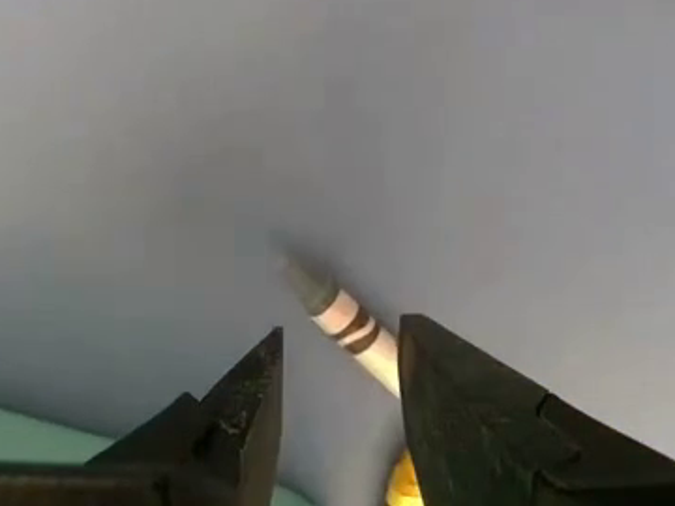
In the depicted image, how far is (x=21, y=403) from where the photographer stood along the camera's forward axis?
0.128 m

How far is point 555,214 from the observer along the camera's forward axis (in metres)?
0.119

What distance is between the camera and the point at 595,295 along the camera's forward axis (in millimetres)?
127

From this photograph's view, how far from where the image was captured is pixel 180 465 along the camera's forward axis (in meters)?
0.055

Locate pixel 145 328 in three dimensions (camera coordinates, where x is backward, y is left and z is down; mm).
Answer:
(-123, 40, 16)

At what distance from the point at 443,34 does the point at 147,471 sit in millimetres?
92

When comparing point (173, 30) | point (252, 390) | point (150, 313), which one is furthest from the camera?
point (150, 313)

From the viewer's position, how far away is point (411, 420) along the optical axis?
97 mm

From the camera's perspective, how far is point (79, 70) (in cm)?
10.3

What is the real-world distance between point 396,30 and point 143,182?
2.09 inches

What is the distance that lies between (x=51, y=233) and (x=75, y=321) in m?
0.020

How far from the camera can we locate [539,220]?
12.0cm

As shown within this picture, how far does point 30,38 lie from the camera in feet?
0.327

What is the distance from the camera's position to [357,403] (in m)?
0.133

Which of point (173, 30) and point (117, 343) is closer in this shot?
point (173, 30)

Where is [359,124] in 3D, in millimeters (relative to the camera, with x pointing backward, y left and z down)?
(-110, -4, -23)

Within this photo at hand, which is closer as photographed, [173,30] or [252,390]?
[252,390]

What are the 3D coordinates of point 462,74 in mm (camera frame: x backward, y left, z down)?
(-108, -21, -31)

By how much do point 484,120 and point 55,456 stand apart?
107 millimetres

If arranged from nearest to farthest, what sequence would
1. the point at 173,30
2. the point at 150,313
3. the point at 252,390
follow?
the point at 252,390 < the point at 173,30 < the point at 150,313

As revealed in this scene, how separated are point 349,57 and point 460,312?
0.055 metres

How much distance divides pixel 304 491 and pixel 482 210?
0.076m
